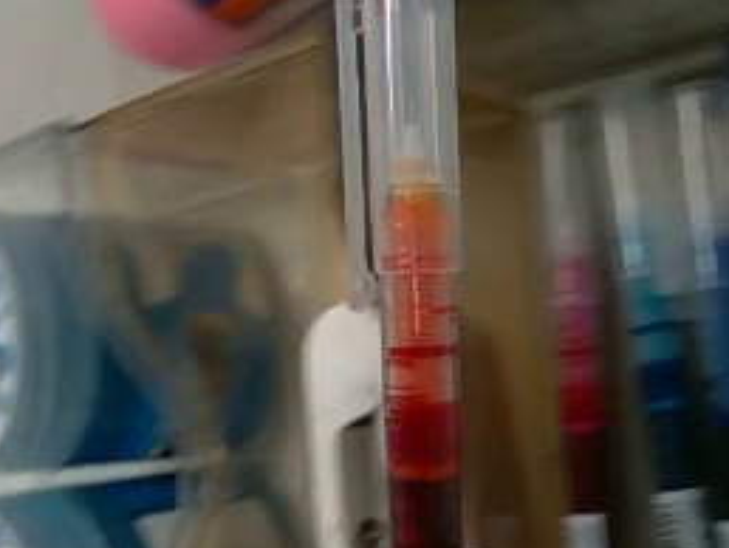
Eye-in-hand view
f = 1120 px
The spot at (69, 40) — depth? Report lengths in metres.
0.306
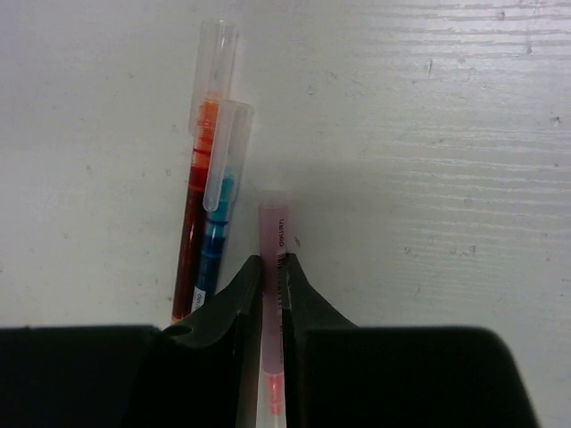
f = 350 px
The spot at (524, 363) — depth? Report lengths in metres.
0.135
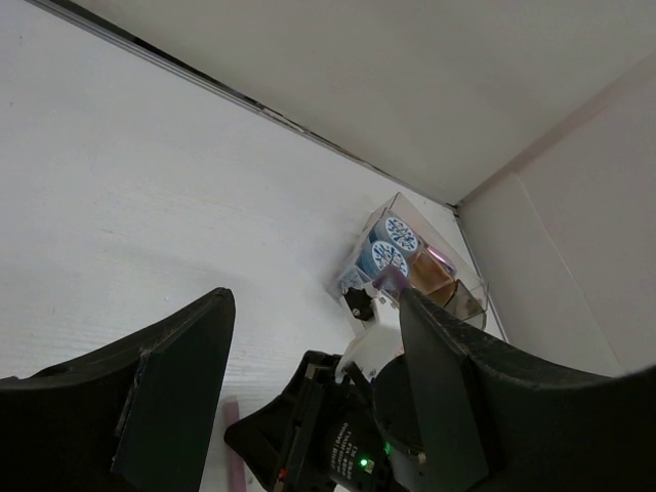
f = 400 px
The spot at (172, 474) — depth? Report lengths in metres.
0.092
